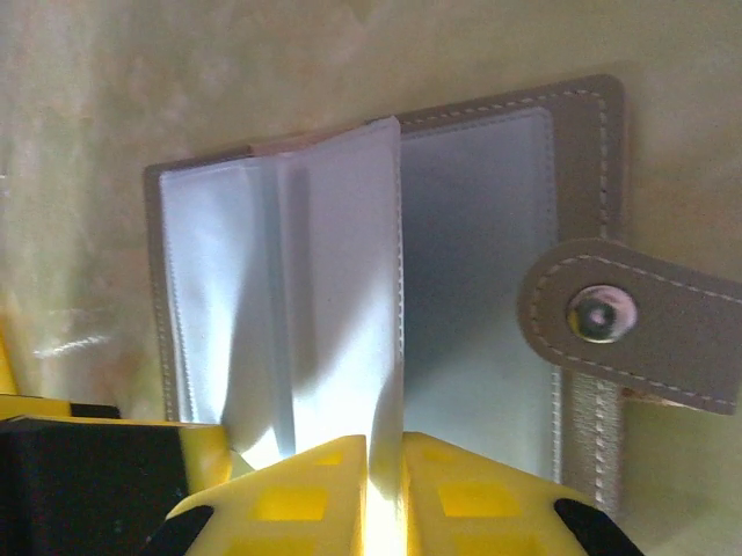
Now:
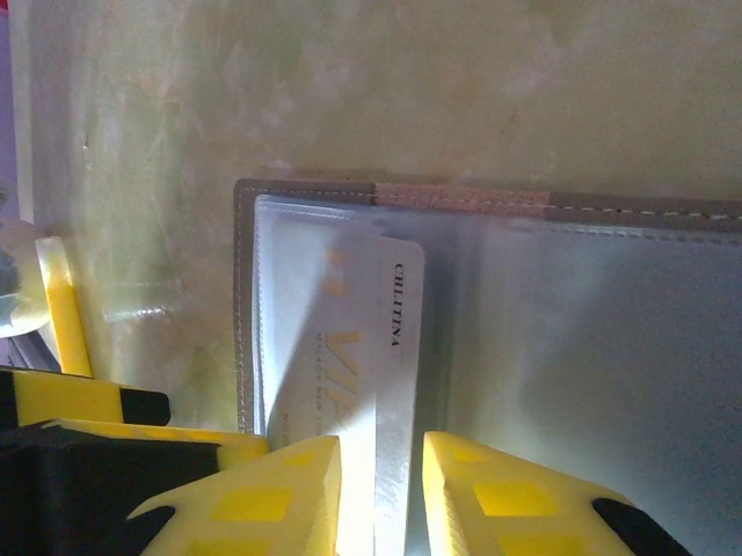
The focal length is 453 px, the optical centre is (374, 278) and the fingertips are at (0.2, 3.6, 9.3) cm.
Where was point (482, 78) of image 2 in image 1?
[317, 54]
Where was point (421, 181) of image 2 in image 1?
[285, 137]
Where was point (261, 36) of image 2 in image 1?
[157, 48]
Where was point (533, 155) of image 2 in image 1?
[356, 102]
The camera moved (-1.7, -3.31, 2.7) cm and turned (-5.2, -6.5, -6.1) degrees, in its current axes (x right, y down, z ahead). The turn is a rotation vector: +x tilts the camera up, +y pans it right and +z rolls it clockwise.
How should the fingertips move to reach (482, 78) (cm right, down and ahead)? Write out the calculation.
Match in image 1: (317, 54)
Lens distortion: small
Corrected for the turn = (317, 54) rotated by (5.2, 6.5, 6.1) degrees = (394, -1)
Disparity in x = 394 - 482 = -88 px
Pixels from centre = 394 - 374 = 20 px
Depth = (focal length * move right - pixels from centre * move ahead) / disparity = (453 * (-1.7) - 20 * 2.7) / (-88) = (-770.1 - 54) / (-88) = -824.1 / (-88) = 9.4 cm
Right of the camera = (x - centre x) * depth / focal length = (482 - 374) * 9.4 / 453 = 2.2 cm
Down from the camera = (y - centre y) * depth / focal length = (78 - 278) * 9.4 / 453 = -4.2 cm
Offset = (right, down, depth) - fingertips = (2.2, -4.2, 9.4) - (0.2, 3.6, 9.3) = (2.0, -7.8, 0.1) cm
Between the fingers? no
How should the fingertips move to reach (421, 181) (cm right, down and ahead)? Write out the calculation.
Match in image 1: (285, 137)
Lens distortion: small
Corrected for the turn = (285, 137) rotated by (5.2, 6.5, 6.1) degrees = (353, 87)
Disparity in y = 87 - 181 = -94 px
Pixels from centre = 87 - 278 = -191 px
Depth = (focal length * move down - pixels from centre * move ahead) / disparity = (453 * (-3.31) - (-191) * 2.7) / (-94) = (-1499.43 - (-515.7)) / (-94) = -983.73 / (-94) = 10.5 cm
Right of the camera = (x - centre x) * depth / focal length = (421 - 374) * 10.5 / 453 = 1.1 cm
Down from the camera = (y - centre y) * depth / focal length = (181 - 278) * 10.5 / 453 = -2.2 cm
Offset = (right, down, depth) - fingertips = (1.1, -2.2, 10.5) - (0.2, 3.6, 9.3) = (0.9, -5.8, 1.2) cm
Between the fingers? no
